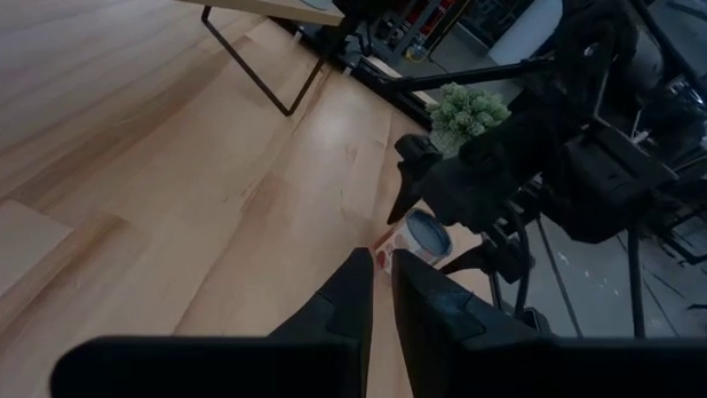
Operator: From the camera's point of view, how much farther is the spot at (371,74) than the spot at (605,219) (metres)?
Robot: 0.425 meters.
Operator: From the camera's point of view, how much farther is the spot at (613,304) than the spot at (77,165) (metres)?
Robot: 2.524 meters.
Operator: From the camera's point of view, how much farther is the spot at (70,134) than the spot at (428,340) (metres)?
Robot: 0.225 meters.
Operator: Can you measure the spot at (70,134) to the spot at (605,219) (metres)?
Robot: 0.420 meters.
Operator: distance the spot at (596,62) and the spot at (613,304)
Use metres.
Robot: 3.248 meters.
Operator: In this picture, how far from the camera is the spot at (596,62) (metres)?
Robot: 0.275 meters.
